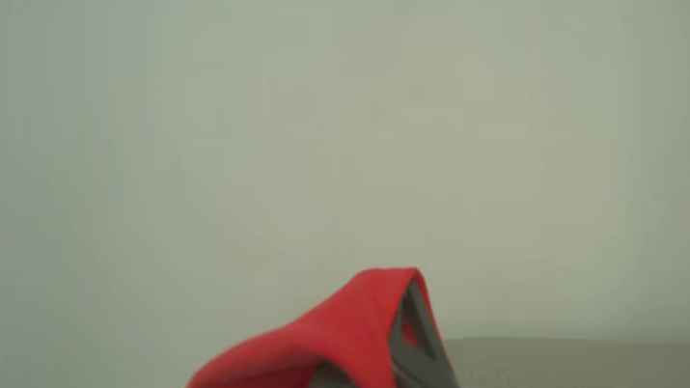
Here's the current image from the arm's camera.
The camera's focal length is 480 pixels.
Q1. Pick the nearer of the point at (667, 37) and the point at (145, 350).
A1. the point at (667, 37)

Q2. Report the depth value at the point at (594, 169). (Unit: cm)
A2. 58.5 centimetres

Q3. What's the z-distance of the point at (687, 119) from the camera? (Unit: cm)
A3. 55.5 centimetres

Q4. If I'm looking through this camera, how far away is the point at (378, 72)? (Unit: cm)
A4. 58.6 centimetres

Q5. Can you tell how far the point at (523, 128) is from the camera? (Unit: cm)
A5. 58.4 centimetres

